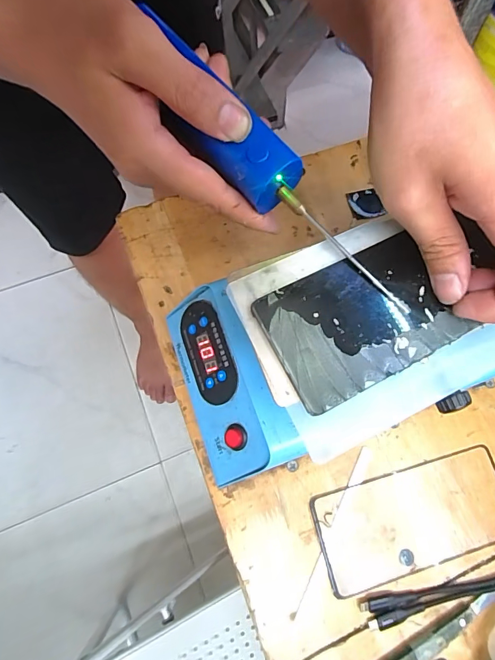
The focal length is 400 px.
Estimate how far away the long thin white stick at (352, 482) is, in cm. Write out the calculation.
Edge pixels: (369, 448), (290, 617)
True span ≈ 14.1 cm
Span in pixels = sqrt((369 - 290)^2 + (617 - 448)^2) = 187 px
Distance from the camera = focal length * true span / span in pixels = 400 * 14.1 / 187 = 30.2 cm
